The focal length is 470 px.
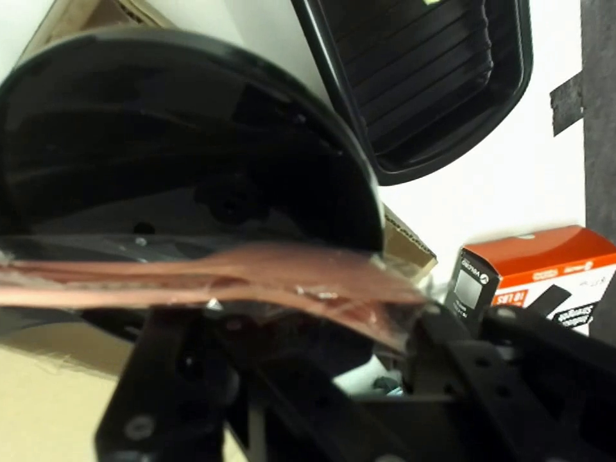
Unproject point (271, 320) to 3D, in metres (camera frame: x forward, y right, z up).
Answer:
(0.122, -0.010, -0.023)

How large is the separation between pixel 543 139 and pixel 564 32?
0.308 ft

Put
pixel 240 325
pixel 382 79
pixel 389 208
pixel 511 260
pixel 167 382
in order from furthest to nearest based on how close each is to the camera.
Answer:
pixel 511 260, pixel 389 208, pixel 382 79, pixel 240 325, pixel 167 382

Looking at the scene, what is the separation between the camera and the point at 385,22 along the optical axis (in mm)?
325

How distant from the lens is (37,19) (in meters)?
0.25

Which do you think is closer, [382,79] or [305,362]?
[305,362]

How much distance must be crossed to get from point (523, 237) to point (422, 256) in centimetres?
12.9

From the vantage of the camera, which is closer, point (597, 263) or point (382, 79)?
point (382, 79)

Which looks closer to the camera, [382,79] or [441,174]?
[382,79]

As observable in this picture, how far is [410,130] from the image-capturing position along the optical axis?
37.7 centimetres

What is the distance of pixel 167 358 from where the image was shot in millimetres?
102

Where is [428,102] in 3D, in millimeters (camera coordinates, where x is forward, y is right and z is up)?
(372, 92, 99)

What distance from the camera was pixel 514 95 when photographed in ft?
1.23

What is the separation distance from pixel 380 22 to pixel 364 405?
0.959 feet

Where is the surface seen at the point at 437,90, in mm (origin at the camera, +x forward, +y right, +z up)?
(369, 98, 107)

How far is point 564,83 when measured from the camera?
0.42 metres

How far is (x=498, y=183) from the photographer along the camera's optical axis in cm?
45.7

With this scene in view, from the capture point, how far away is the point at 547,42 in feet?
1.28

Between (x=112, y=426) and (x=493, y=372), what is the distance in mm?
75

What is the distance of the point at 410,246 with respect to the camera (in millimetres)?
440

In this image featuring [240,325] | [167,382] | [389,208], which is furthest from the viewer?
[389,208]

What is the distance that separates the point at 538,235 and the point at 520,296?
0.07 metres

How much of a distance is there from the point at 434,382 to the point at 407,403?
2.2 centimetres
